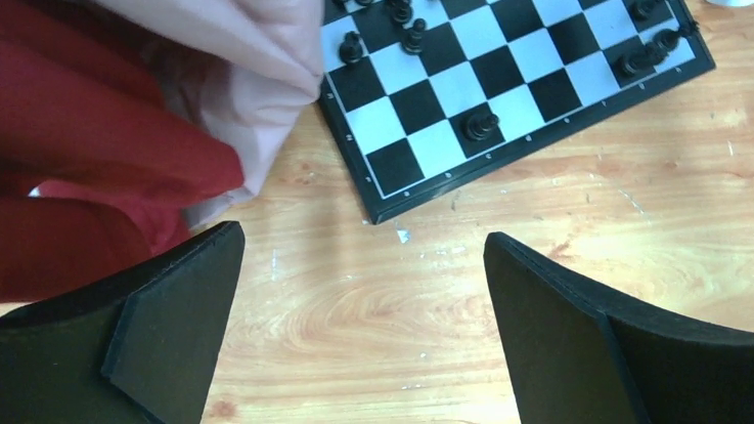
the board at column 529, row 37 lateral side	right
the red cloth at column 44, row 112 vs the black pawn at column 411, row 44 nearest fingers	the red cloth
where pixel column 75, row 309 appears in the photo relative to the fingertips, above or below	below
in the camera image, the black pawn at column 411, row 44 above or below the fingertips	above
